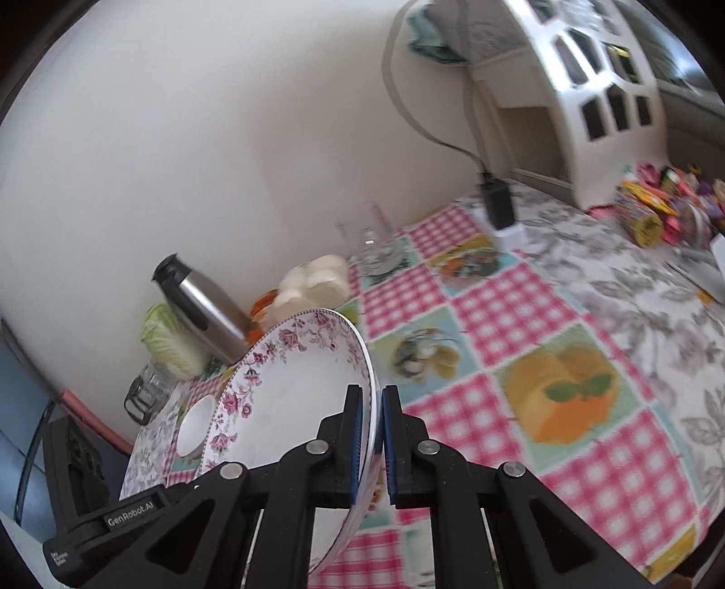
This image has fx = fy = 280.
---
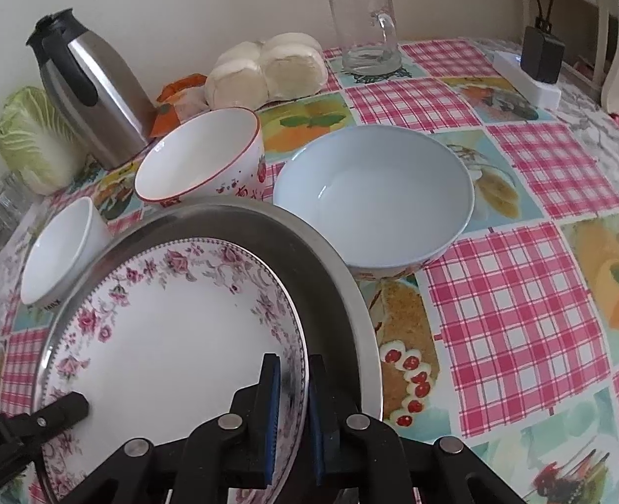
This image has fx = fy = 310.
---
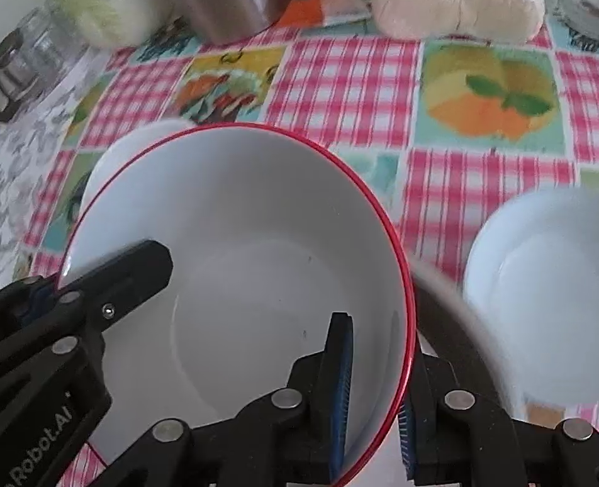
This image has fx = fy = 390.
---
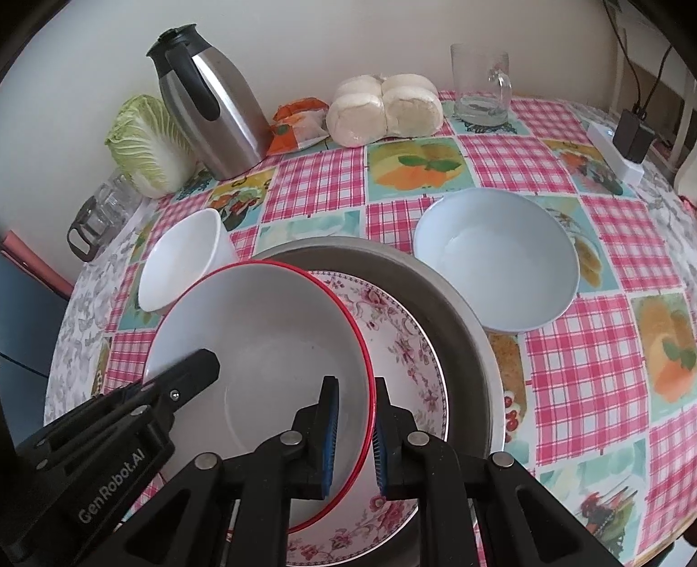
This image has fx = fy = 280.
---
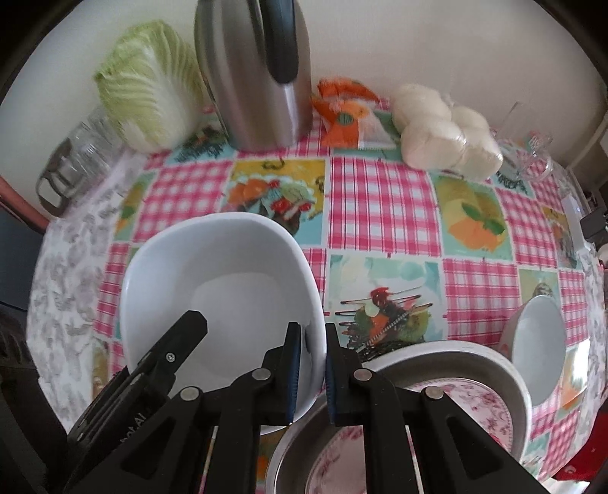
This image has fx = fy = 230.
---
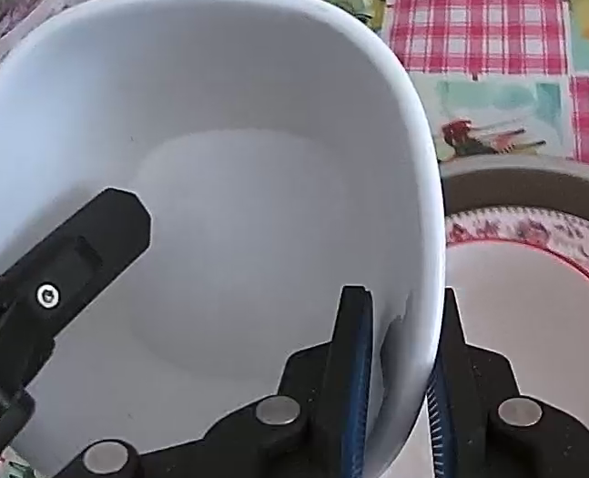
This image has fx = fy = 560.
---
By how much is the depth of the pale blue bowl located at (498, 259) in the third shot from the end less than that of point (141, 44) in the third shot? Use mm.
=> 257 millimeters
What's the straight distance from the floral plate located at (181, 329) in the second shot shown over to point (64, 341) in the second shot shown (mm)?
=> 99 millimeters
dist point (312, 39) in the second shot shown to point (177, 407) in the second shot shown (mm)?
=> 418 millimeters
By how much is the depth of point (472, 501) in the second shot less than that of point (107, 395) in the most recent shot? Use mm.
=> 103 millimeters
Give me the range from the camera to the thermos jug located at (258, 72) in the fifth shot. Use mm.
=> 168 millimeters
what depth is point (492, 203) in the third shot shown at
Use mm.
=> 230 millimeters
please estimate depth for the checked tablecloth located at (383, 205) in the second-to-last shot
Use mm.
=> 235 millimeters
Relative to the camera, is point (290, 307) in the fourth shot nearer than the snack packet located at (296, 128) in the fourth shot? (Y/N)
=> Y
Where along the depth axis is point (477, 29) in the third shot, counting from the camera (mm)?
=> 263 millimeters
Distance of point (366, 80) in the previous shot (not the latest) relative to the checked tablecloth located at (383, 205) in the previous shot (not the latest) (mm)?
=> 276 millimeters
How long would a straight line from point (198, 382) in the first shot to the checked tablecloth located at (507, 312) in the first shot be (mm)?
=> 695 millimeters
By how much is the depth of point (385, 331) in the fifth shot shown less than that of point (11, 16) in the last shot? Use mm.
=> 332 millimeters
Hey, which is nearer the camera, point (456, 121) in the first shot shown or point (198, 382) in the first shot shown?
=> point (456, 121) in the first shot shown
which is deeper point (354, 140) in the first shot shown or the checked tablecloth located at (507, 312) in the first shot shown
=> point (354, 140) in the first shot shown
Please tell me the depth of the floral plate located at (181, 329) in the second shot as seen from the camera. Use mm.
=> 159 millimeters
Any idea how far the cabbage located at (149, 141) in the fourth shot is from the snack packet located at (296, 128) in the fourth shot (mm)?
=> 257 millimeters
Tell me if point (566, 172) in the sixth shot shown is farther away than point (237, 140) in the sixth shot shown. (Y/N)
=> Y
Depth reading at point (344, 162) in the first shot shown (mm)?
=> 537 millimeters
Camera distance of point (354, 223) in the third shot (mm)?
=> 110 millimeters
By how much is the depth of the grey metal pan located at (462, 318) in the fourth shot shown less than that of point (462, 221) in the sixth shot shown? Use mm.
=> 124 millimeters
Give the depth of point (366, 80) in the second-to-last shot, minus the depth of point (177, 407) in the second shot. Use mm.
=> 170 millimeters
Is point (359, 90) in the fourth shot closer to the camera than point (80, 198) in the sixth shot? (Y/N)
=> N
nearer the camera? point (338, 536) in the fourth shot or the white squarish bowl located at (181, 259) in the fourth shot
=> point (338, 536) in the fourth shot
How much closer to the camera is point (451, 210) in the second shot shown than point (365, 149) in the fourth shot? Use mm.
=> 174 millimeters
